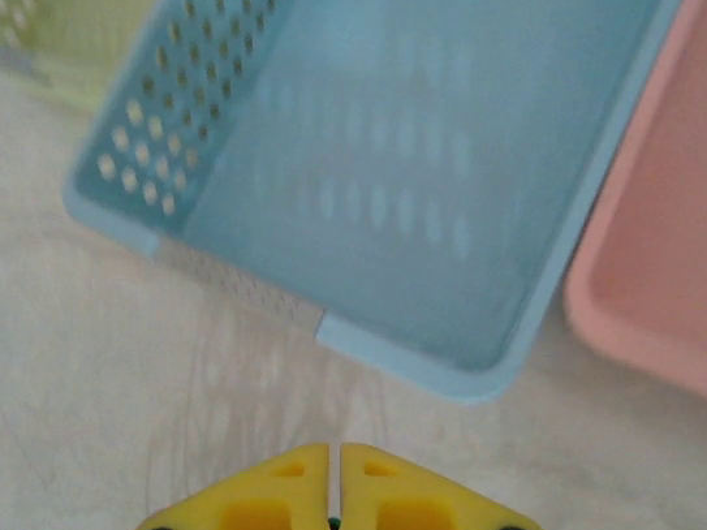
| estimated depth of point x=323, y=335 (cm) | 17.6 |
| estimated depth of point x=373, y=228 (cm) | 26.9 |
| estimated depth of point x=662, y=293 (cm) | 22.7 |
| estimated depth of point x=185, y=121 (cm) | 27.3 |
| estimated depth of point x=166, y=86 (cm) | 25.4 |
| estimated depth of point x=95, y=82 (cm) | 24.2 |
